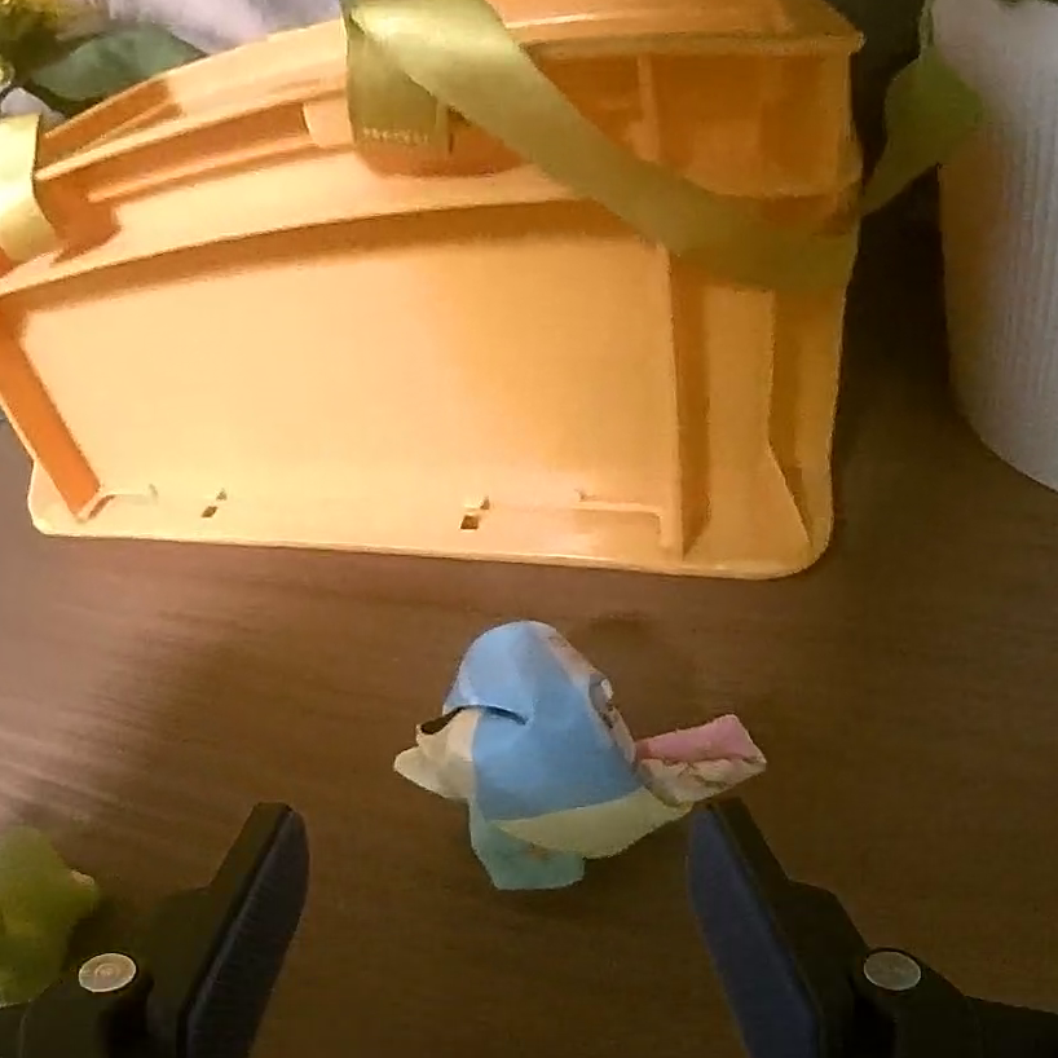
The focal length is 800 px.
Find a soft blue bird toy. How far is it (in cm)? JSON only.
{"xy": [559, 776], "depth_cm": 14.7}
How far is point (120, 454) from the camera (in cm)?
25.3
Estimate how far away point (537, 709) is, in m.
0.15
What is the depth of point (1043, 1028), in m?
0.06
